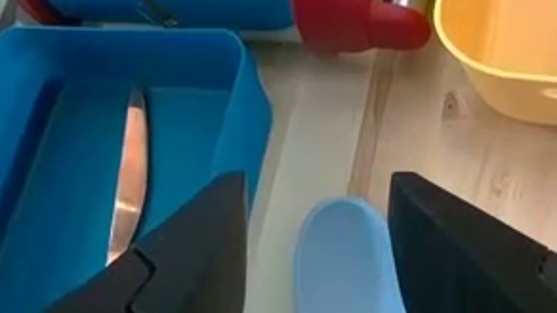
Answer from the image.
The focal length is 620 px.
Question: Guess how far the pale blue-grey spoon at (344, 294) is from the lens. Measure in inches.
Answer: I'd say 12 in.

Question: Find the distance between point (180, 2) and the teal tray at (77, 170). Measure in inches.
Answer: About 6 in.

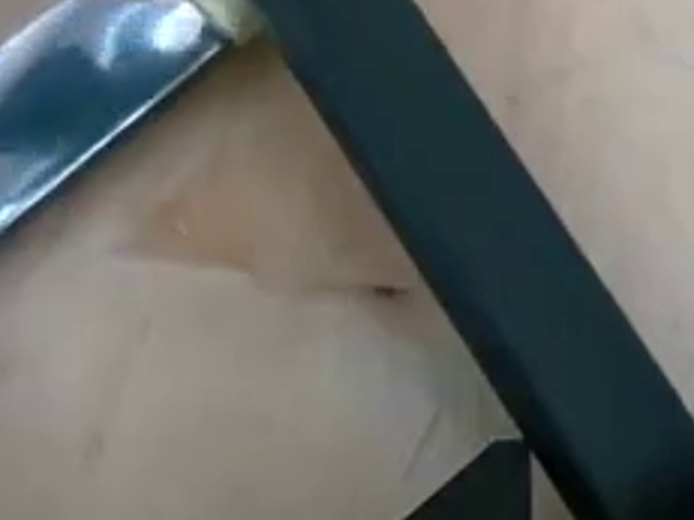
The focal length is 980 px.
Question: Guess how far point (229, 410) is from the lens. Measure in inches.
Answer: I'd say 4 in.

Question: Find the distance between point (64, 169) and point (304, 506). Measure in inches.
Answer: About 2 in.

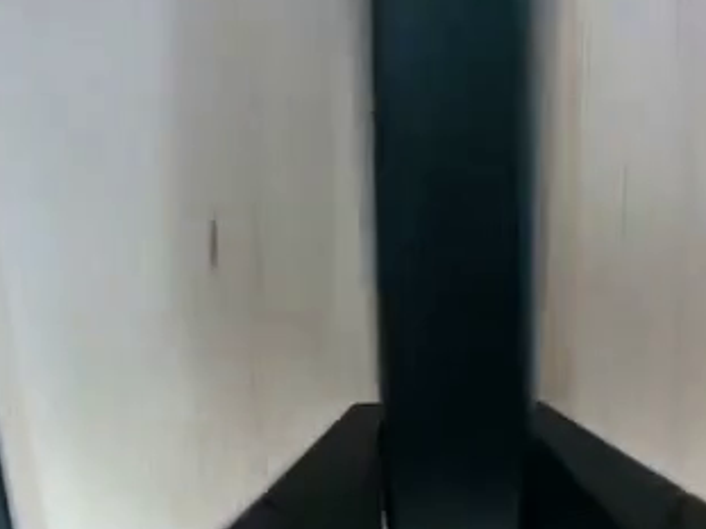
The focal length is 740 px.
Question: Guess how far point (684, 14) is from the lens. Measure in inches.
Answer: I'd say 4 in.

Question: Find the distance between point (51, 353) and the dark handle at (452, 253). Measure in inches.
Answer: About 3 in.

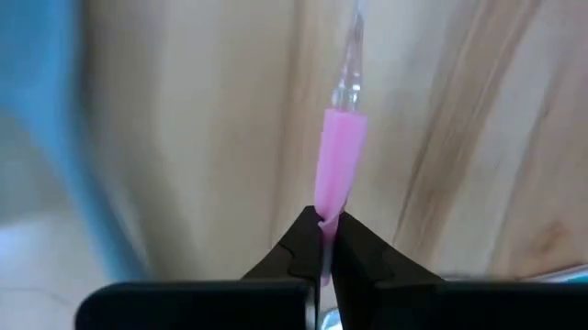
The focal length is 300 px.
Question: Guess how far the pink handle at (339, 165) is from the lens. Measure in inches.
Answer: I'd say 4 in.

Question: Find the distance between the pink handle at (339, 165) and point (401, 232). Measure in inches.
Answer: About 2 in.

